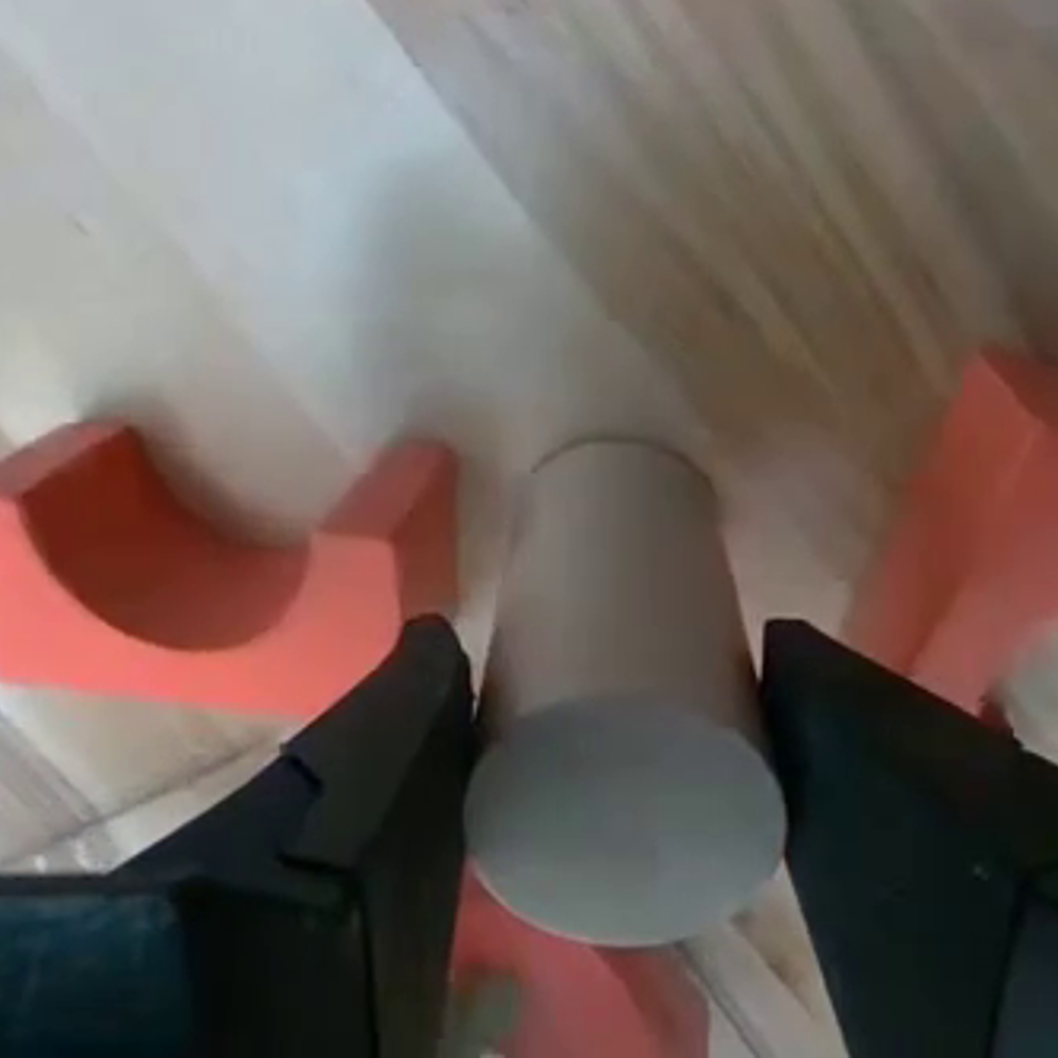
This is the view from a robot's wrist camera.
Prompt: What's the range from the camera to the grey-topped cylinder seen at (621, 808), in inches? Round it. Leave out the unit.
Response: 4

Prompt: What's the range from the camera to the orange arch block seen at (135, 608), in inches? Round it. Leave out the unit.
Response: 5

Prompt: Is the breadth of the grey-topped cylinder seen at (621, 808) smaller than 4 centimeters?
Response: yes

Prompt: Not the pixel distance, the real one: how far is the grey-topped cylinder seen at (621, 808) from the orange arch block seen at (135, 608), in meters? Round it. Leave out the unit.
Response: 0.08

